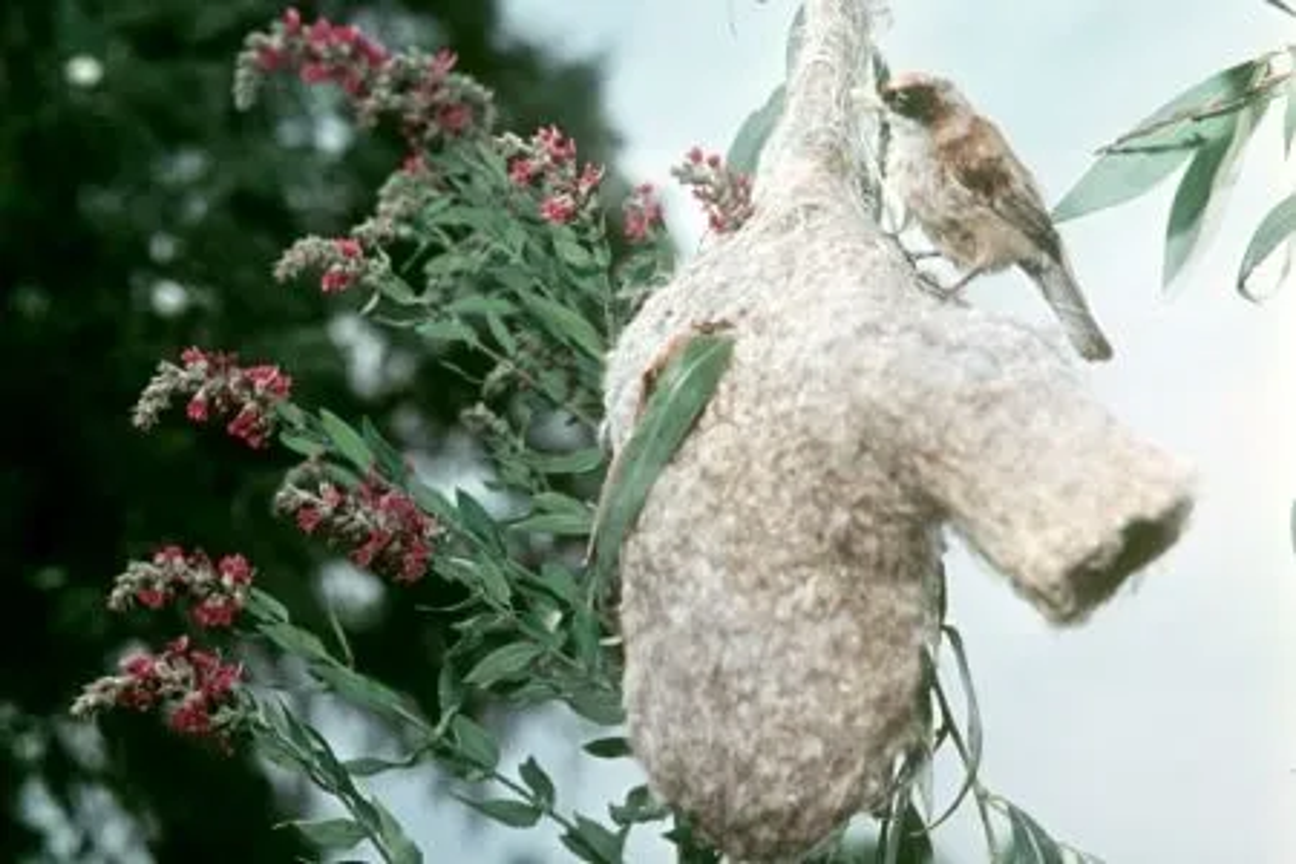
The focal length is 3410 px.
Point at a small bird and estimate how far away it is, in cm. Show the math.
Pixel: (977, 200)
Edge pixels: (888, 84), (1104, 358)
Size in the image = √((1104 - 888)² + (358 - 84)²) = 349 px
Physical size ≈ 10.6 cm
Depth = focal length · physical size / size in the image = 3410 · 10.6 / 349 = 103.6 cm
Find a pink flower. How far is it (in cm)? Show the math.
Pixel: (174, 692)
Edge pixels: (87, 686), (237, 701)
Size in the image = √((237 - 87)² + (701 - 686)²) = 151 px
Physical size ≈ 5.1 cm
Depth = focal length · physical size / size in the image = 3410 · 5.1 / 151 = 115.2 cm
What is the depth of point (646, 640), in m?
0.963
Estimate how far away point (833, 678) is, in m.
0.936
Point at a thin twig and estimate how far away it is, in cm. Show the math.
Pixel: (1202, 110)
Edge pixels: (1098, 154), (1291, 73)
Size in the image = √((1291 - 1098)² + (154 - 73)²) = 209 px
Physical size ≈ 6.6 cm
Depth = focal length · physical size / size in the image = 3410 · 6.6 / 209 = 107.7 cm
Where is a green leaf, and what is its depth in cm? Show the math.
Pixel: (658, 439)
Edge pixels: (594, 568), (715, 335)
Size in the image = √((715 - 594)² + (568 - 335)²) = 263 px
Physical size ≈ 7.5 cm
Depth = focal length · physical size / size in the image = 3410 · 7.5 / 263 = 97.2 cm
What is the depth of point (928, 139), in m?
1.039
